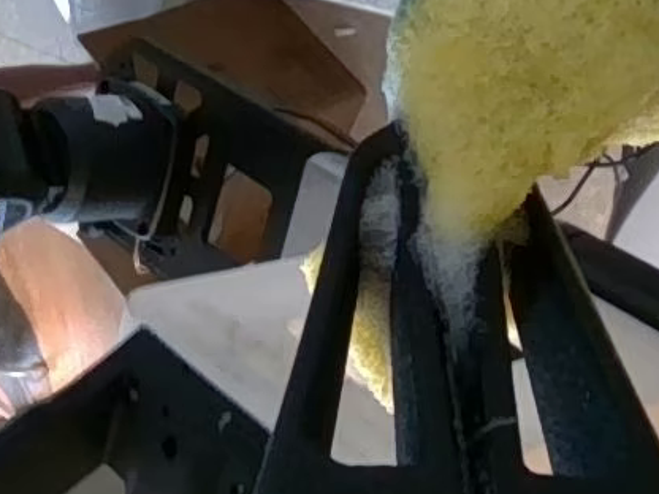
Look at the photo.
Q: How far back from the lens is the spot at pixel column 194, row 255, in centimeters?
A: 70.6 cm
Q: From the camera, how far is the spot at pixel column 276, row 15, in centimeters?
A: 180.0 cm
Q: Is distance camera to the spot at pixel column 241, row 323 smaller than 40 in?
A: yes
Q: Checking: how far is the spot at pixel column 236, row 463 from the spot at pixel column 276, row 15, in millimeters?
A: 1549 mm
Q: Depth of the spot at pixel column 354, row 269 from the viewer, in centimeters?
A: 12.5 cm
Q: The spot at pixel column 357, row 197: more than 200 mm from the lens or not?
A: no
